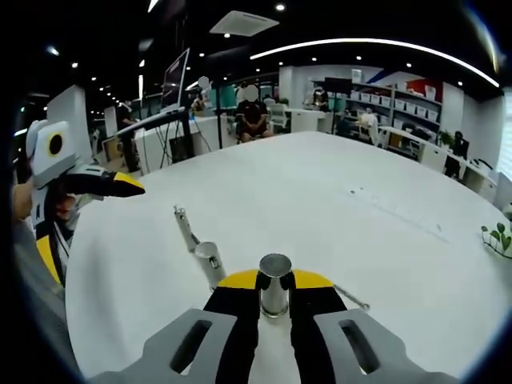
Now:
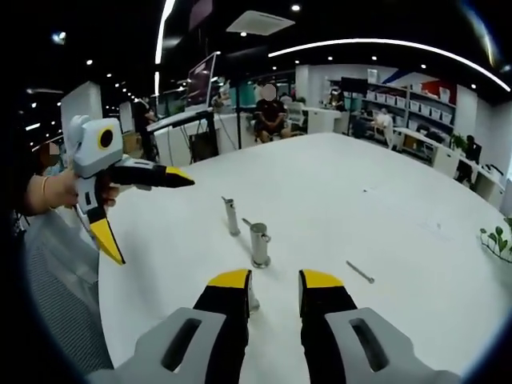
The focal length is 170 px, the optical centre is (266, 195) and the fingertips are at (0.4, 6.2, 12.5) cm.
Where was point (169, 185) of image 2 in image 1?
[119, 194]
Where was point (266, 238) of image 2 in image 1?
[214, 264]
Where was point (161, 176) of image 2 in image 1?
[109, 184]
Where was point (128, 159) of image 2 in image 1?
[81, 166]
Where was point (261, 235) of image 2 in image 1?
[209, 259]
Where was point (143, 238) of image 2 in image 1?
[103, 252]
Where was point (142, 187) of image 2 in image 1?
[95, 197]
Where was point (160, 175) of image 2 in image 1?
[108, 183]
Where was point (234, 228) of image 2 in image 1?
[191, 242]
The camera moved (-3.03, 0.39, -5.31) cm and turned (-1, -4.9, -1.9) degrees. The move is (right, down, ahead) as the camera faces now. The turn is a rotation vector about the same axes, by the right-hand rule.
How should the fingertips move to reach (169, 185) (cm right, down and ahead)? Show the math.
Same point in image 1: (119, 194)
Lens distortion: too large to triangulate
Depth ≈ 22.0 cm
Right of the camera ≈ -14.4 cm
Down from the camera ≈ -1.5 cm
Offset = (right, down, depth) - fingertips = (-14.4, -1.5, 22.0) - (0.4, 6.2, 12.5) = (-14.8, -7.7, 9.5) cm
Between the fingers? no
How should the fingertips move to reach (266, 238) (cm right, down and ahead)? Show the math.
Same point in image 1: (214, 264)
Lens distortion: too large to triangulate
Depth ≈ 18.0 cm
Right of the camera ≈ -0.1 cm
Down from the camera ≈ 4.8 cm
Offset = (right, down, depth) - fingertips = (-0.1, 4.8, 18.0) - (0.4, 6.2, 12.5) = (-0.5, -1.4, 5.5) cm
Between the fingers? no
